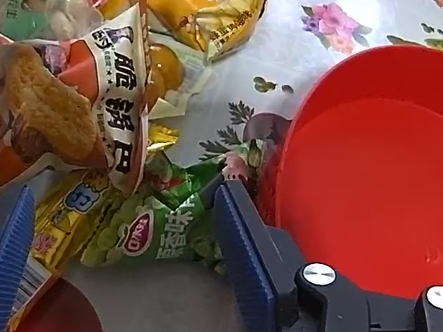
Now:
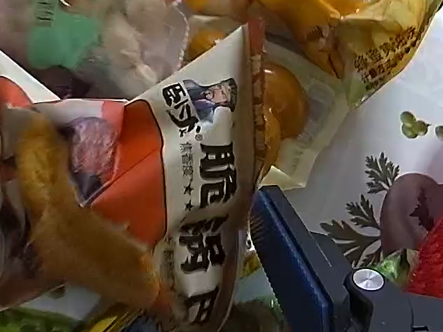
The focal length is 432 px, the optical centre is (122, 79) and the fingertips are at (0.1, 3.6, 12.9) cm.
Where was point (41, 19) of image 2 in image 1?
[9, 13]
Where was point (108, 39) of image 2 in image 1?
[54, 24]
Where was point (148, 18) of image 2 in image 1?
[78, 13]
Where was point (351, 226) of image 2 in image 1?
[222, 144]
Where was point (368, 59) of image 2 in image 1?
[218, 33]
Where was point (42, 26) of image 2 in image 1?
[10, 18]
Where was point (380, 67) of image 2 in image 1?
[227, 38]
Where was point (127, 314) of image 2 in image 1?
[72, 182]
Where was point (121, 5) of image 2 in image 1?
[62, 5]
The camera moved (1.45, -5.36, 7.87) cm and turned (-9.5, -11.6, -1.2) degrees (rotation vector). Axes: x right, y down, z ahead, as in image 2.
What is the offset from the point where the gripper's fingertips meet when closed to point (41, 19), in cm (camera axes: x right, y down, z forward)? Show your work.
Match in image 1: (9, 13)
Lens distortion: small
Without the rotation = (9, 13) rotated by (9.5, 11.6, 1.2) degrees = (99, -61)
Shift in y = -61 - 19 = -80 px
Pixels from centre = -61 - 79 = -140 px
Depth = (focal length × move down - pixels from centre × move ahead) / shift = (432 × (-5.36) - (-140) × 7.87) / (-80) = (-2315.52 - (-1101.8)) / (-80) = -1213.72 / (-80) = 15.2 cm
Right of the camera = (x - centre x) × depth / focal length = (41 - 122) × 15.2 / 432 = -2.9 cm
Down from the camera = (y - centre y) × depth / focal length = (19 - 79) × 15.2 / 432 = -2.1 cm
Offset = (right, down, depth) - fingertips = (-2.9, -2.1, 15.2) - (0.1, 3.6, 12.9) = (-3.0, -5.7, 2.3) cm
Would the fingertips close on that exact spot? no
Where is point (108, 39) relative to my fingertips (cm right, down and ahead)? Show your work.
Match in image 1: (54, 24)
Lens distortion: small
Without the rotation = (54, 24) rotated by (9.5, 11.6, 1.2) degrees = (143, -51)
Shift in y = -51 - 39 = -90 px
Pixels from centre = -51 - 79 = -130 px
Depth = (focal length × move down - pixels from centre × move ahead) / shift = (432 × (-5.36) - (-130) × 7.87) / (-90) = (-2315.52 - (-1023.1)) / (-90) = -1292.42 / (-90) = 14.4 cm
Right of the camera = (x - centre x) × depth / focal length = (108 - 122) × 14.4 / 432 = -0.5 cm
Down from the camera = (y - centre y) × depth / focal length = (39 - 79) × 14.4 / 432 = -1.3 cm
Offset = (right, down, depth) - fingertips = (-0.5, -1.3, 14.4) - (0.1, 3.6, 12.9) = (-0.6, -4.9, 1.5) cm
Would the fingertips close on that exact spot? no
